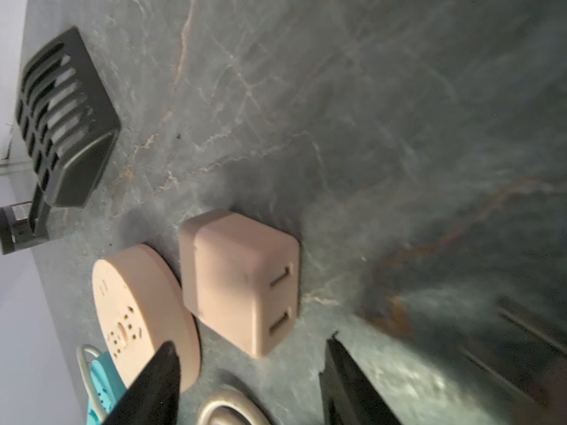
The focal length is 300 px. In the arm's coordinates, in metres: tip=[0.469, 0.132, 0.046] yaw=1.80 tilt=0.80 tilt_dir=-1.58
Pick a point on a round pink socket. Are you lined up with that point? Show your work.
Round pink socket: at (139, 310)
Spot straight below the gripper: (273, 342)
Offset right in the picture ≈ -0.087 m
Offset up in the picture ≈ -0.028 m (as if seen from straight overhead; perspective puts the point's pixel above the landing spot)
Picture right, in the arm's axes = (cos(yaw), sin(yaw)) = (cos(1.80), sin(1.80)) = (-0.227, 0.974)
Picture up, in the arm's axes = (-sin(yaw), cos(yaw)) = (-0.974, -0.227)
Move = offset right × picture right + offset up × picture up = -0.087 × (-0.227, 0.974) + (-0.028) × (-0.974, -0.227) = (0.047, -0.078) m
Goal = tip + move = (0.469, 0.132) + (0.047, -0.078) = (0.516, 0.054) m
Length of the move = √(0.047² + (-0.078)²) = 0.091 m
Lined up (within 0.02 m)? 0.091 ≥ 0.02, so no
